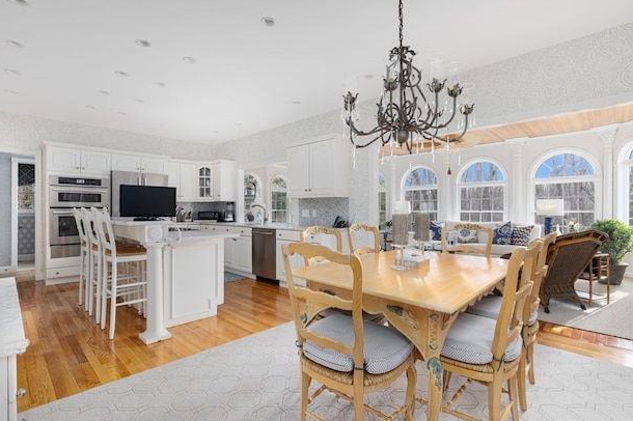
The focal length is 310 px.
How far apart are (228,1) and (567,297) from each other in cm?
464

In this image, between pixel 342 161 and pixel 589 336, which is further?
pixel 342 161

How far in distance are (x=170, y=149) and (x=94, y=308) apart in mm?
3583

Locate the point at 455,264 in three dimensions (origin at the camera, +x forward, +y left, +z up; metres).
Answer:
(2.20, -0.99, -0.39)

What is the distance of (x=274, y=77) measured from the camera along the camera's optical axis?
11.8 feet

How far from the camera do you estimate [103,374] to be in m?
2.24

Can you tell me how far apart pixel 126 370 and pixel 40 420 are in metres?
0.56

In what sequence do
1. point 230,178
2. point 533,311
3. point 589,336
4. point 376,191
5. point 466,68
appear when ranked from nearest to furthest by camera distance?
point 533,311
point 589,336
point 466,68
point 376,191
point 230,178

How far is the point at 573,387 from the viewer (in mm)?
2075

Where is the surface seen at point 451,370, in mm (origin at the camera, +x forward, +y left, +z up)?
(1520, -665, -787)

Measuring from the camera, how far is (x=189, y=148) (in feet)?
22.0

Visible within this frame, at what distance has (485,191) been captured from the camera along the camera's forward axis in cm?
726

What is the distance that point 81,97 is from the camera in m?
4.18

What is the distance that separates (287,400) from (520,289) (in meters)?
1.49

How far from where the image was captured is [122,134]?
576 cm

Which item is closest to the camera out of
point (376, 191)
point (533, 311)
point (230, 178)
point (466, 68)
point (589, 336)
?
point (533, 311)

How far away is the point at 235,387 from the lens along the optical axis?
2100 millimetres

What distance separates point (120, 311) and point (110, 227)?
145cm

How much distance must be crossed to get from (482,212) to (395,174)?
7.87 ft

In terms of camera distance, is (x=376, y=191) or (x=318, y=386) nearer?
(x=318, y=386)

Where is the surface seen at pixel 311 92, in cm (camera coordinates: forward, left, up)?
(404, 6, 154)

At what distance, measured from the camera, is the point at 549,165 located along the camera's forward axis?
646 cm
